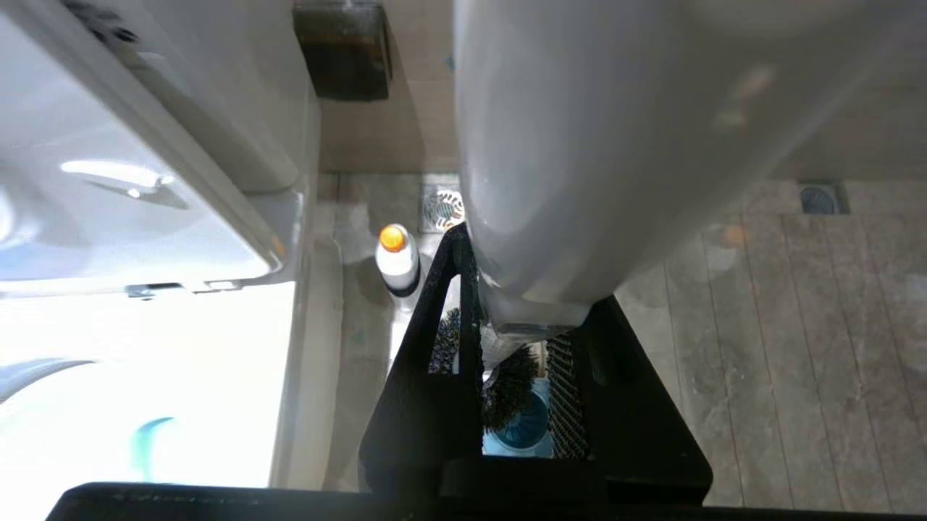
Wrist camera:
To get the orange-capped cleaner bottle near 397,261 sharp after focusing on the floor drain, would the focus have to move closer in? yes
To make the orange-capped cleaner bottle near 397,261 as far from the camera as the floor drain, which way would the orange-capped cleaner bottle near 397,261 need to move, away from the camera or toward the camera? away from the camera
